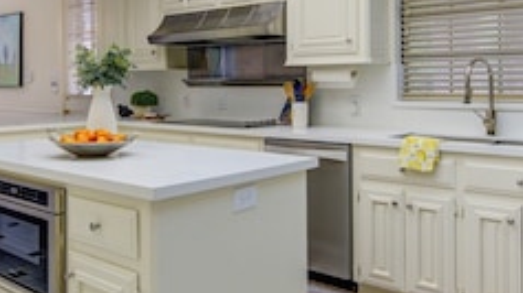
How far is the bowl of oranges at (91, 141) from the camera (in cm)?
238.7
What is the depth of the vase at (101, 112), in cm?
259.6
